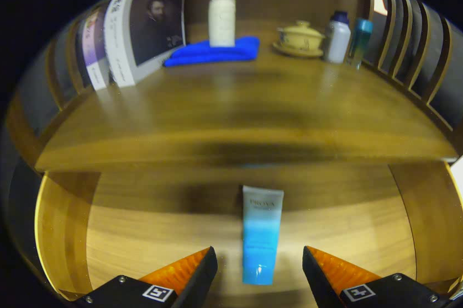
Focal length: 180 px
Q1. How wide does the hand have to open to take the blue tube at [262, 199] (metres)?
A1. Looks like 0.036 metres.

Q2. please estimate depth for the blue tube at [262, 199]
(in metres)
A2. 0.208 metres from the camera.

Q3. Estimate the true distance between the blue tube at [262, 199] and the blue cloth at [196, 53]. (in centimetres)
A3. 25.6 centimetres

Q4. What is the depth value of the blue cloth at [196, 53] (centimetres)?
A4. It's roughly 19.4 centimetres from the lens.

